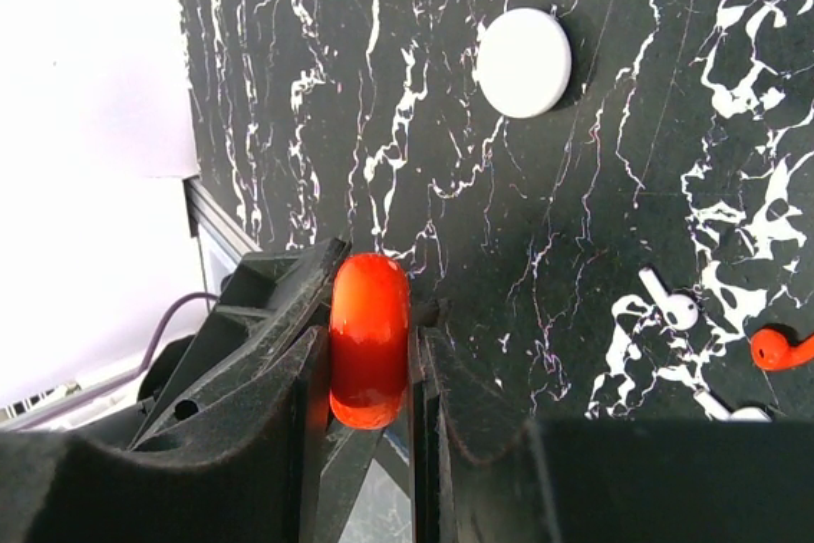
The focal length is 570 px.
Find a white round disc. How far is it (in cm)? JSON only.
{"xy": [523, 53], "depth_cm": 26.3}
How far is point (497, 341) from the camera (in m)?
0.368
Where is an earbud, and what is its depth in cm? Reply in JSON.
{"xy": [771, 351], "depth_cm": 22.1}
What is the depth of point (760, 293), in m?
0.228
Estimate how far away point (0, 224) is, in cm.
63.9
